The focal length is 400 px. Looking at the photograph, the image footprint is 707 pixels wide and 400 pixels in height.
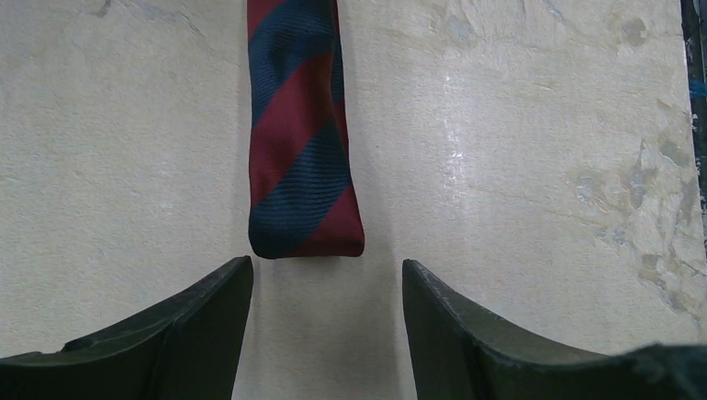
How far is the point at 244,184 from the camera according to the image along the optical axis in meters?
0.162

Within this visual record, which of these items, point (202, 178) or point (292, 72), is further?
point (202, 178)

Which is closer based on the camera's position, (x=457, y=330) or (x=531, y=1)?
(x=457, y=330)

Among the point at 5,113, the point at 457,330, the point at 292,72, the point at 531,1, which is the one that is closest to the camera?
the point at 457,330

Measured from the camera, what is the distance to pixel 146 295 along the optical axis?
0.156m

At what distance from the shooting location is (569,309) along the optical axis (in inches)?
6.62

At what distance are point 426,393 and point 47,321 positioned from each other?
0.148m

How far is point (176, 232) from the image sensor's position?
0.520ft

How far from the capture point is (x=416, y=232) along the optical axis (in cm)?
16.6

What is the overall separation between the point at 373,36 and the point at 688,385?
0.540 feet

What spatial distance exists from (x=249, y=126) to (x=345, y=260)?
6.8cm

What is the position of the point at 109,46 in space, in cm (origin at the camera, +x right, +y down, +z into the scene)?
(-10.2, -6.4, 16.2)

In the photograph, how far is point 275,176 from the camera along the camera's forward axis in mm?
124

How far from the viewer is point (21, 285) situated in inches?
5.99

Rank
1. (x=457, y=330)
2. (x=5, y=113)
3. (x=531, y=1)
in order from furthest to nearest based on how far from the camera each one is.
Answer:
(x=531, y=1), (x=5, y=113), (x=457, y=330)

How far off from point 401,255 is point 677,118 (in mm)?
139

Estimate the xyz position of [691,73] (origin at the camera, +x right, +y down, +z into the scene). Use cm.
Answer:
(15.3, -5.7, 18.1)

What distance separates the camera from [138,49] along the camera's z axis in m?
0.163

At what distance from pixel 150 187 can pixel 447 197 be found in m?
0.123

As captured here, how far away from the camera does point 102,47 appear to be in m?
0.162

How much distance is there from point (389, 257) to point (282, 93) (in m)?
0.078

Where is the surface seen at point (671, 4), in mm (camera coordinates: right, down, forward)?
(145, -90, 183)

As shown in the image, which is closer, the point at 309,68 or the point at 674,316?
the point at 309,68
